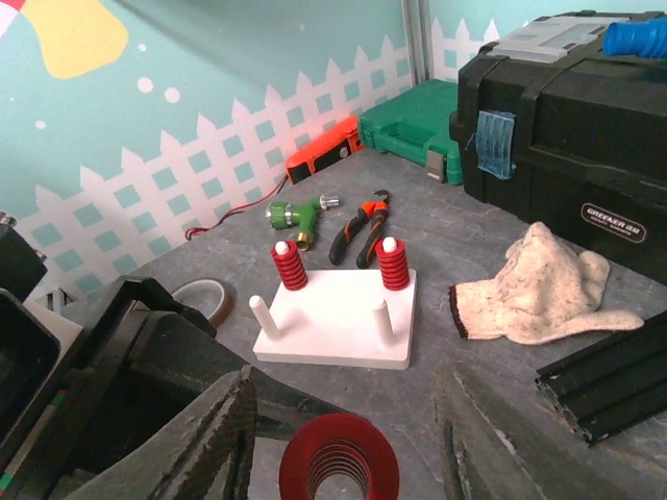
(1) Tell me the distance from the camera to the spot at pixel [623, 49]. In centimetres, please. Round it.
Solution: 32 cm.
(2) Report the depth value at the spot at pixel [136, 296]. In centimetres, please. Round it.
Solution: 16 cm.
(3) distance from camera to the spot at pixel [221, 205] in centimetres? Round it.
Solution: 69 cm.
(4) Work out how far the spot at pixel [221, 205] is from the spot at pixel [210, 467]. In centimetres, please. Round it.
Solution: 66 cm.
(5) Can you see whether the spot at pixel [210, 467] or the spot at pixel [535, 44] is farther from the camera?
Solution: The spot at pixel [535, 44].
